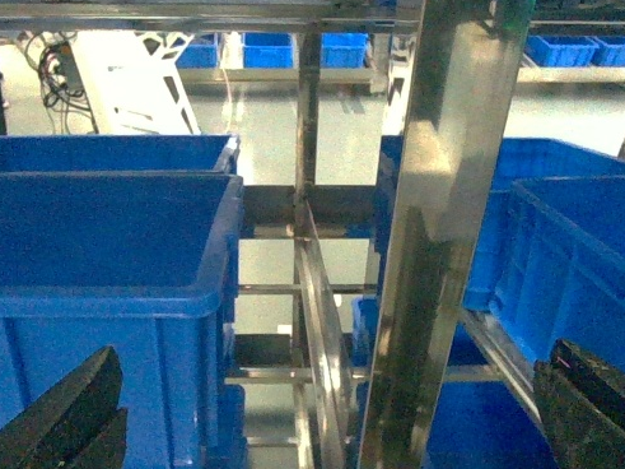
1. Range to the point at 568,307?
482 mm
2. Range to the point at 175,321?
344 mm
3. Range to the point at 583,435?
90 mm
